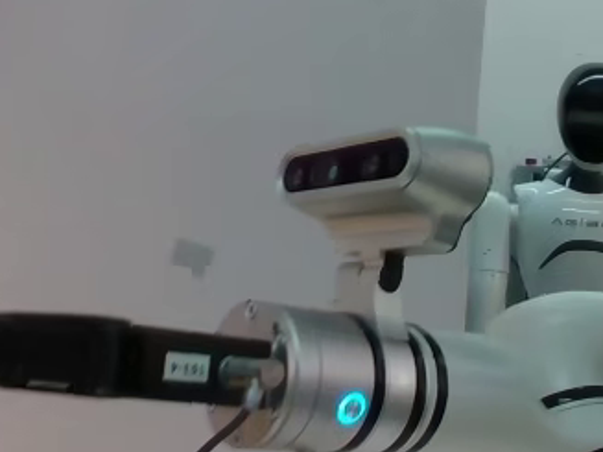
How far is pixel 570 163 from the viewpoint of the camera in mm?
2279

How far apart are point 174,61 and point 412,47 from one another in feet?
0.575

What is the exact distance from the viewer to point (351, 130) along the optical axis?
2.652ft

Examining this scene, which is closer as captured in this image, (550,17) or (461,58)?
(461,58)

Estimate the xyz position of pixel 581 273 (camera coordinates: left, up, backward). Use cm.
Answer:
(-56.3, -9.7, -223.6)

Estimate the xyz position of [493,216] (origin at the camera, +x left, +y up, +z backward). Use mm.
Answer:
(-400, 19, -2324)

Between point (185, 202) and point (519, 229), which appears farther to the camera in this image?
point (519, 229)

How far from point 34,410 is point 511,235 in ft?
5.412

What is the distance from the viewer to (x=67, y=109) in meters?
0.845

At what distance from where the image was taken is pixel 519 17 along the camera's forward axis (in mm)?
2601

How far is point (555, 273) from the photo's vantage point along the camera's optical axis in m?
2.264

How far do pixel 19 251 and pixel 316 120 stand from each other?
24.0cm

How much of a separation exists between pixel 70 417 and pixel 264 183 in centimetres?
22.1

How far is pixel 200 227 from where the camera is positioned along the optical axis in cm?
82.2

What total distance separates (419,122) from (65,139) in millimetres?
262

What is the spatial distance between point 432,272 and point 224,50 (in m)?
0.223

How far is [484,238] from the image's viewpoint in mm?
2332

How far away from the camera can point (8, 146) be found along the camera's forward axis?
0.850m

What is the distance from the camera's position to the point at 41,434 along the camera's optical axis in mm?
831

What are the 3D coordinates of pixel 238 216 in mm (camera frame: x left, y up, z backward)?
(46, 7, -818)

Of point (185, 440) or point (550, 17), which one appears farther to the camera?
point (550, 17)
